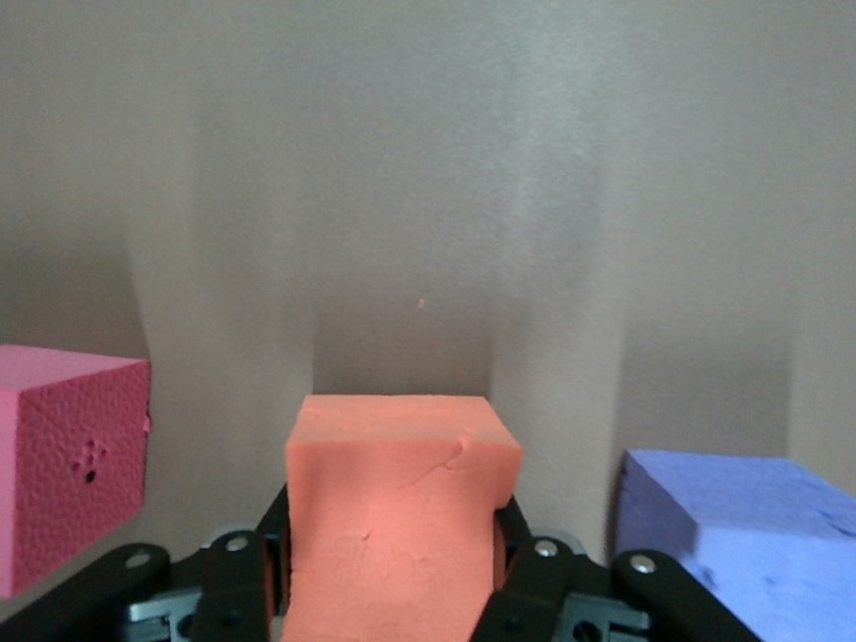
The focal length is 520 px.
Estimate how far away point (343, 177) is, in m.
0.187
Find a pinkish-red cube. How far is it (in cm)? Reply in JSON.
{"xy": [67, 462], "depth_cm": 16.1}
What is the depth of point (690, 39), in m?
0.176
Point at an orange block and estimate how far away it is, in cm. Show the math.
Position in the image: (395, 523)
Endpoints: (290, 517), (493, 521)
Size in pixels = √((493 - 290)² + (521 - 517)²) = 203 px
Real size ≈ 5.3 cm
Distance from the camera = focal length × real size / size in pixels = 520 × 5.3 / 203 = 13.6 cm
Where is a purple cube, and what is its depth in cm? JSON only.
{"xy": [736, 537], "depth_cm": 13.5}
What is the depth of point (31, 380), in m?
0.153
